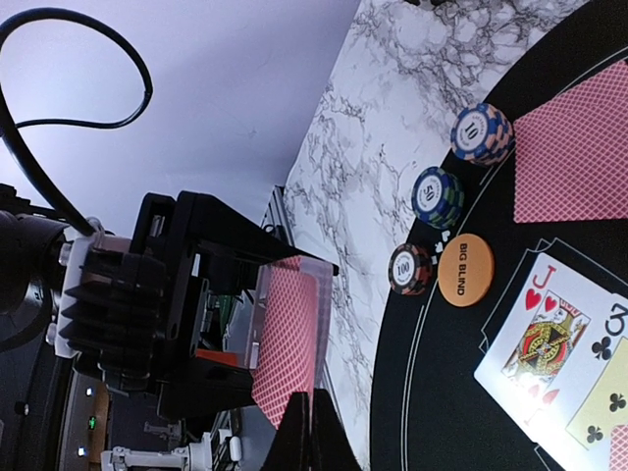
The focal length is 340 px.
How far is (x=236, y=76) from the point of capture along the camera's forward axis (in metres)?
0.543

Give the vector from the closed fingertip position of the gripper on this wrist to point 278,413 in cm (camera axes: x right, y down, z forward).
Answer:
(-1.2, 1.7, 2.3)

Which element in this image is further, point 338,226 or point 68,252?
point 338,226

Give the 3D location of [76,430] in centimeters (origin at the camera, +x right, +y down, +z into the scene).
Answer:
(-336.3, 288.2, 358.5)

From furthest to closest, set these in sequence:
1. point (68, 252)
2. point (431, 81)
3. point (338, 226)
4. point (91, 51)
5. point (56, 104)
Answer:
point (56, 104), point (91, 51), point (338, 226), point (431, 81), point (68, 252)

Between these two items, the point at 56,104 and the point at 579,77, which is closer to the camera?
the point at 579,77

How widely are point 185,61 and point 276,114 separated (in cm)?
19.5

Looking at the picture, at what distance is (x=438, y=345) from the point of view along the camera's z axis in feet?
0.722

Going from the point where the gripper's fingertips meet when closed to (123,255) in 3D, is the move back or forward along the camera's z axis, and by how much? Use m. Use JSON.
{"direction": "back", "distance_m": 0.018}

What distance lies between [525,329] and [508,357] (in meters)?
0.020

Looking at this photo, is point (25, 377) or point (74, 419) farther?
point (74, 419)

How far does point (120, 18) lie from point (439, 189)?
0.554m

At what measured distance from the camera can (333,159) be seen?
454 mm

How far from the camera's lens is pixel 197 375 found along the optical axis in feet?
0.499

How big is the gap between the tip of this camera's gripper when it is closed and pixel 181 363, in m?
0.103

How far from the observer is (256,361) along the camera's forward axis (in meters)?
0.140

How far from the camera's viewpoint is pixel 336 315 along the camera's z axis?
0.373 meters

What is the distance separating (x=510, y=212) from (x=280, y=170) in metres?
0.560

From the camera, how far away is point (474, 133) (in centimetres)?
19.4

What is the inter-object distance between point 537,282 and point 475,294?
4.5 centimetres

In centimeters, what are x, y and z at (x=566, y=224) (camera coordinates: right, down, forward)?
(14.0, -0.5, 14.4)

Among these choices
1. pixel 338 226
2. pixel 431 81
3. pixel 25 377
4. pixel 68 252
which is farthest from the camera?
pixel 25 377

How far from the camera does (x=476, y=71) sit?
0.222 metres

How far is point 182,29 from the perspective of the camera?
46.6 centimetres

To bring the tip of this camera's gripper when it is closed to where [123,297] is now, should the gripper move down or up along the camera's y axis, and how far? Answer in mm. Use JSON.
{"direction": "up", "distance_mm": 37}

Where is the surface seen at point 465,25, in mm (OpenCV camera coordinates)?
(139, -181, 234)

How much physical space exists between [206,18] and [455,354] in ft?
1.870
